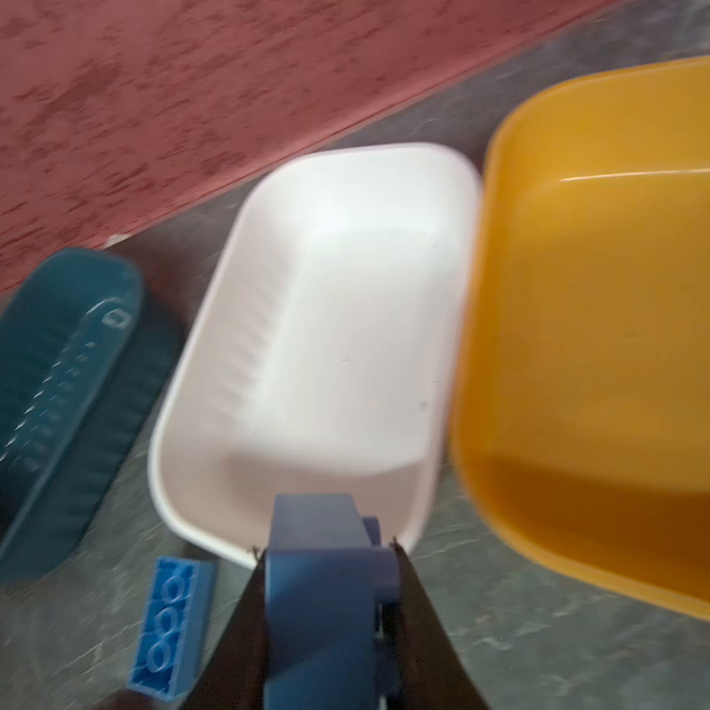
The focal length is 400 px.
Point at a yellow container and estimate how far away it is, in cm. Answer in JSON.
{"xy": [677, 432], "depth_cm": 19.9}
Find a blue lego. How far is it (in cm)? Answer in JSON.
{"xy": [172, 637], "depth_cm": 23.9}
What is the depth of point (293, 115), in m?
0.39
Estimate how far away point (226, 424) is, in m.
0.28
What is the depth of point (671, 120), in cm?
22.7
